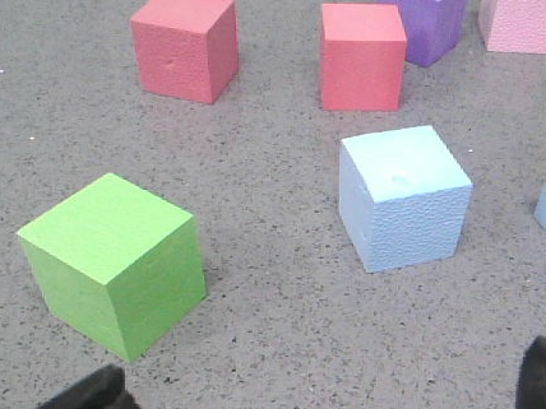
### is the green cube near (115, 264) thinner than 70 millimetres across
no

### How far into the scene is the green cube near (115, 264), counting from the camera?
11.6 inches

